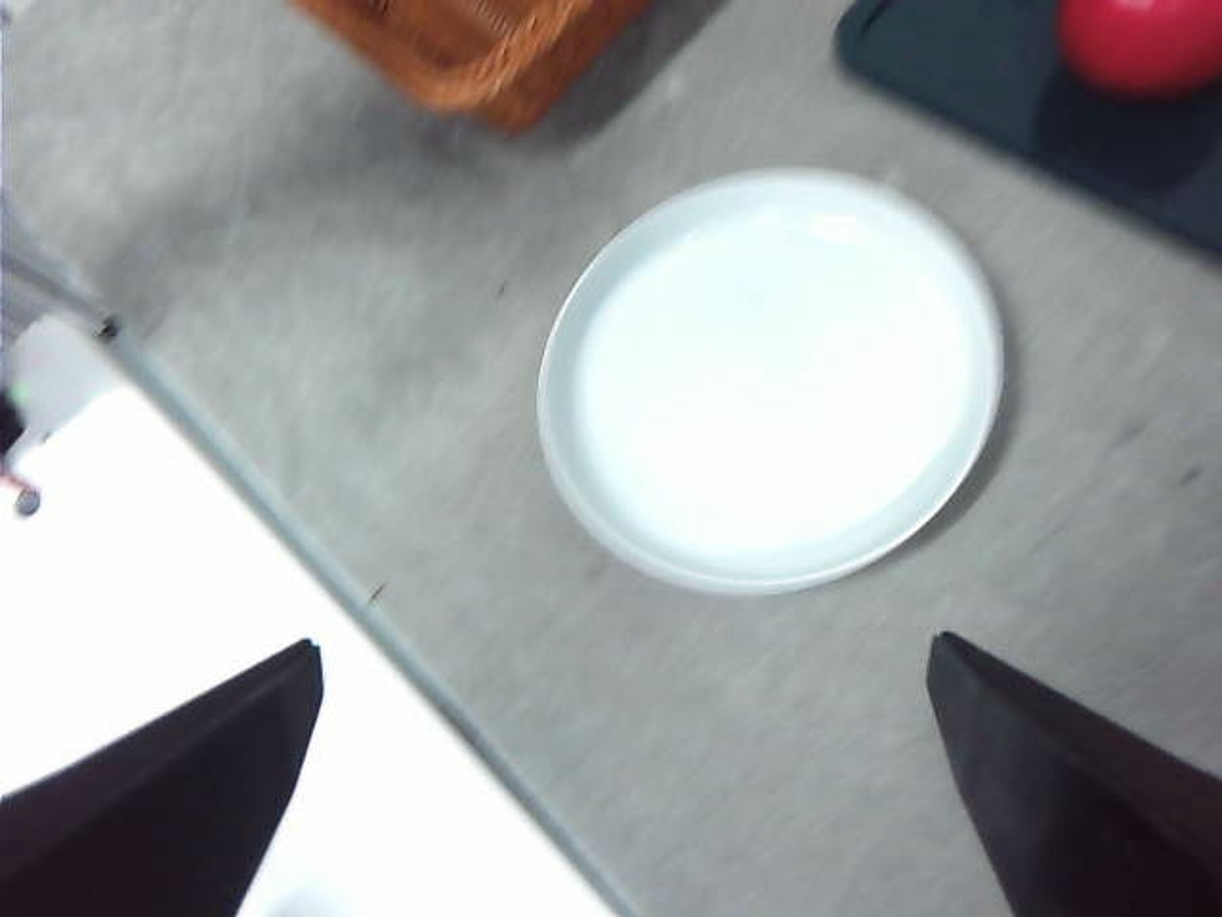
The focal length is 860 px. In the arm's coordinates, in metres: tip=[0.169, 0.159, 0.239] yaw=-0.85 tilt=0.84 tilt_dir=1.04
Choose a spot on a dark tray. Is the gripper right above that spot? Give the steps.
Dark tray: pixel (978, 62)
Going straight down, the gripper lands at: (818, 769)
Gap right in the picture ≈ 0.096 m
Gap up in the picture ≈ 0.294 m
Picture right, in the arm's axes = (cos(yaw), sin(yaw)) = (cos(-0.85), sin(-0.85)) = (0.660, -0.751)
Picture up, in the arm's axes = (-sin(yaw), cos(yaw)) = (0.751, 0.660)
Move = gap right × picture right + gap up × picture up = 0.096 × (0.660, -0.751) + 0.294 × (0.751, 0.660) = (0.284, 0.122) m
Goal = tip + move = (0.169, 0.159) + (0.284, 0.122) = (0.453, 0.281) m
Distance to move = √(0.284² + 0.122²) = 0.309 m
Lined up (within 0.02 m)? 0.309 ≥ 0.02, so no
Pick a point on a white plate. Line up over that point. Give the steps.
White plate: pixel (770, 381)
Going straight down, the gripper lands at: (818, 769)
Gap right in the picture ≈ -0.006 m
Gap up in the picture ≈ 0.154 m
Picture right, in the arm's axes = (cos(yaw), sin(yaw)) = (cos(-0.85), sin(-0.85)) = (0.660, -0.751)
Picture up, in the arm's axes = (-sin(yaw), cos(yaw)) = (0.751, 0.660)
Move = gap right × picture right + gap up × picture up = -0.006 × (0.660, -0.751) + 0.154 × (0.751, 0.660) = (0.112, 0.106) m
Goal = tip + move = (0.169, 0.159) + (0.112, 0.106) = (0.281, 0.265) m
Distance to move = √(0.112² + 0.106²) = 0.154 m
Already lined up (within 0.02 m)? 0.154 ≥ 0.02, so no
